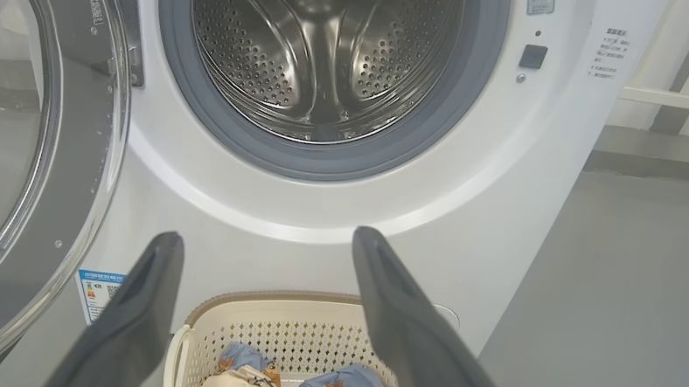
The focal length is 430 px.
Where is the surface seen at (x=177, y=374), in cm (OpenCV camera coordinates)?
(-17.0, 18.5, 43.3)

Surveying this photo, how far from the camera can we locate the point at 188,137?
43.5cm

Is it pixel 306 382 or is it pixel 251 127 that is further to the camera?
pixel 306 382

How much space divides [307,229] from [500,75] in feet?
0.857

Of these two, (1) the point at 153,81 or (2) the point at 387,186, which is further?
(2) the point at 387,186

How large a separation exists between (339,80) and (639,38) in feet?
0.894

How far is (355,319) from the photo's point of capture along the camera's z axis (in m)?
0.568

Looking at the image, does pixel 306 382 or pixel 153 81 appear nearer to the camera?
pixel 153 81

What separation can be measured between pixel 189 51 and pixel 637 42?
1.333 feet

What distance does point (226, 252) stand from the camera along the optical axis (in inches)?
19.92

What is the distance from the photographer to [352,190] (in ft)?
1.630

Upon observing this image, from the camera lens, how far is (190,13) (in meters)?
0.365

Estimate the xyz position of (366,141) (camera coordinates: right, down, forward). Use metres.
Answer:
(0.024, -0.057, 0.476)

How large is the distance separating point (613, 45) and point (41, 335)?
2.429 ft

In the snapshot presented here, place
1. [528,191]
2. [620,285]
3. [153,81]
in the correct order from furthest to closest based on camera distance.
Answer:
[620,285], [528,191], [153,81]

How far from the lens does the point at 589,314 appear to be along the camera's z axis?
832 mm

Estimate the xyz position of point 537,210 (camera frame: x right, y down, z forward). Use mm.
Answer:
(209, 18, 512)

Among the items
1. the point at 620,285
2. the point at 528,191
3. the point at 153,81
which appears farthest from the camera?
the point at 620,285

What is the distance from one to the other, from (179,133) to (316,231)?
0.638 feet

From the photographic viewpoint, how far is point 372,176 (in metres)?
0.492

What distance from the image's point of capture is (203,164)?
1.493 ft

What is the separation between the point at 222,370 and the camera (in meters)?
0.531

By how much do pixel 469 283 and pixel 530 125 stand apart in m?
0.211
